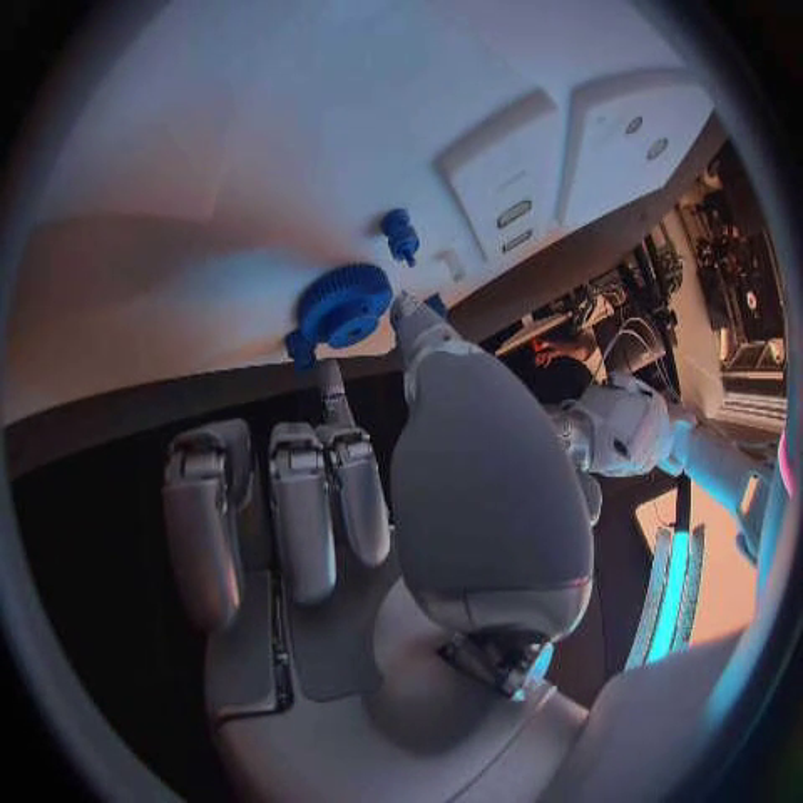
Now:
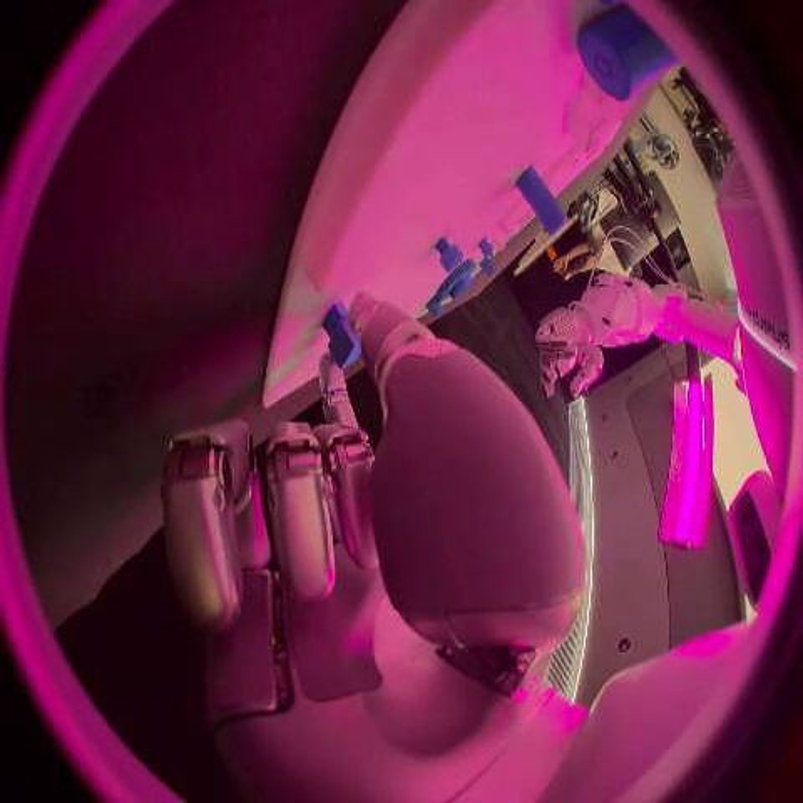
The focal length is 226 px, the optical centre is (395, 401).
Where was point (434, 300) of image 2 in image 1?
[294, 335]
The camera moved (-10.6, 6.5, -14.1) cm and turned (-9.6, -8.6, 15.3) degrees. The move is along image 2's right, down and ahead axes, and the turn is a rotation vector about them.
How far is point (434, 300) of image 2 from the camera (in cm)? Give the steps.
Same point in image 1: (294, 335)
Lens distortion: too large to triangulate
Estimated depth ≈ 28.2 cm
